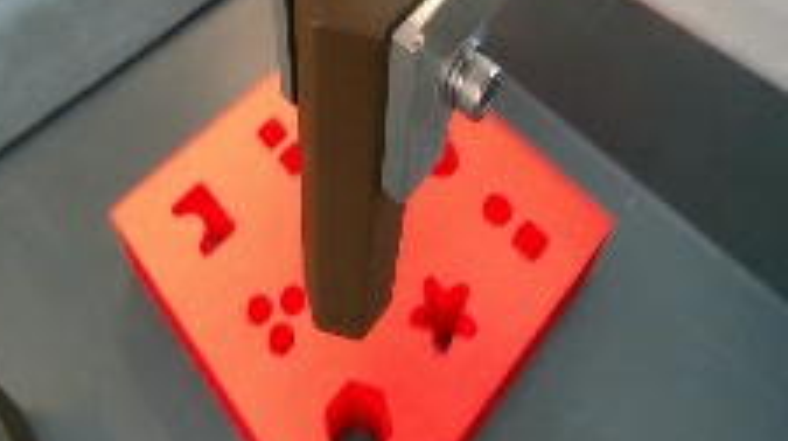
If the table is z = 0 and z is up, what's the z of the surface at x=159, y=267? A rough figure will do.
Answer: 5 cm
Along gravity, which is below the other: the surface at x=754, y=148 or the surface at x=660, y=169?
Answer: the surface at x=660, y=169
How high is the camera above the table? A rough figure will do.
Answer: 33 cm
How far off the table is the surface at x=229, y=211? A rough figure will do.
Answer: 5 cm
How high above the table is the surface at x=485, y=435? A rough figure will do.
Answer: 0 cm
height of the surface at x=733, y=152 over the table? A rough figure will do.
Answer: 5 cm
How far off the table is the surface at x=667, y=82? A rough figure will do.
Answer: 6 cm
